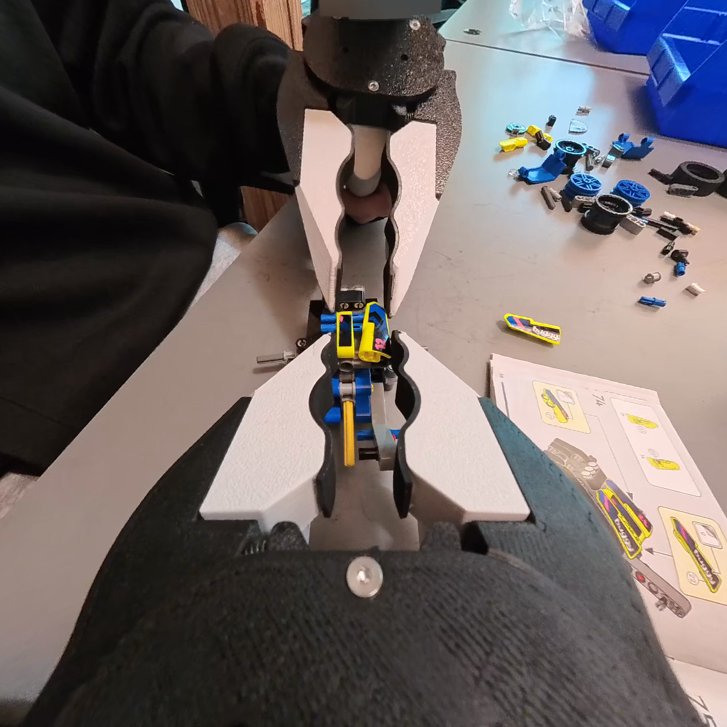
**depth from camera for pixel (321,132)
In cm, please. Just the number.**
15.5

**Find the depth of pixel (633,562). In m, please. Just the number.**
0.129

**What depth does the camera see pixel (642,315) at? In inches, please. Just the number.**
9.0

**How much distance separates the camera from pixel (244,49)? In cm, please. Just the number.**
23.2

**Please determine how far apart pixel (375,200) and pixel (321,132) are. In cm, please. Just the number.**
7.1

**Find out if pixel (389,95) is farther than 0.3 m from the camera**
No

